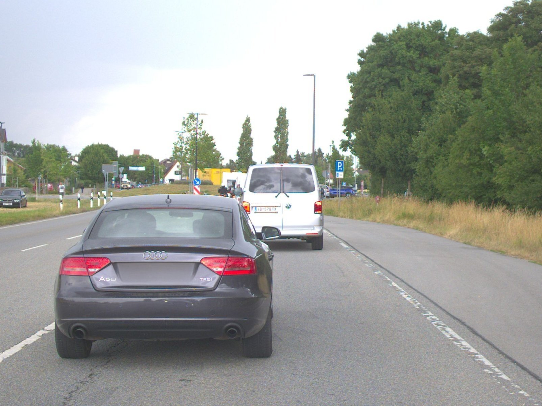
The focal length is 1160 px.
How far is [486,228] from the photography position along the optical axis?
35.4 metres

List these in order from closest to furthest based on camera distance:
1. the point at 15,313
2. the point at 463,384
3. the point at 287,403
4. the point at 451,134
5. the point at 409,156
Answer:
the point at 287,403 < the point at 463,384 < the point at 15,313 < the point at 451,134 < the point at 409,156

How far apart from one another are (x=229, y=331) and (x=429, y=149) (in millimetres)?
53680

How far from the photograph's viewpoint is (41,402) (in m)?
8.11

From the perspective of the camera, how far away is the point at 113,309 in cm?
885

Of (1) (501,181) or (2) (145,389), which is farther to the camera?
(1) (501,181)

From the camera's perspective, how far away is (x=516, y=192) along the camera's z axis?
4578 cm

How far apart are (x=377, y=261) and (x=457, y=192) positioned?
30.1 meters

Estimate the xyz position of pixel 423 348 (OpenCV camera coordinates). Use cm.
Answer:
(141, 134, 1072)

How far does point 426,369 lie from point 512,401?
4.40ft

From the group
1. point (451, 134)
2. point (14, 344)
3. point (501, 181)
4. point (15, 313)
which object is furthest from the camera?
point (451, 134)

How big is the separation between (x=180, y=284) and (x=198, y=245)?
1.08ft

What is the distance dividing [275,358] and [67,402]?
6.99 ft

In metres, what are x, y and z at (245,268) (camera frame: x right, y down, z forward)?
(-0.20, 0.50, 9.05)

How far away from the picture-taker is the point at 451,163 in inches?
2258

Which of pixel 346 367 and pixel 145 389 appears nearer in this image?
pixel 145 389

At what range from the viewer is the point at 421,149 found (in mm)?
62112

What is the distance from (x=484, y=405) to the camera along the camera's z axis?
7.97m

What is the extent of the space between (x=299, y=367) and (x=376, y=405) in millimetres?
1702

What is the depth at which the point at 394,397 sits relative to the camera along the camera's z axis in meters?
8.30

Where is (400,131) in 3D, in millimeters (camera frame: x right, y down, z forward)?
(7765, -4297, 69550)

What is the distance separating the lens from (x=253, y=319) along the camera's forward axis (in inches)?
350

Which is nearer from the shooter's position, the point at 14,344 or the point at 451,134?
the point at 14,344
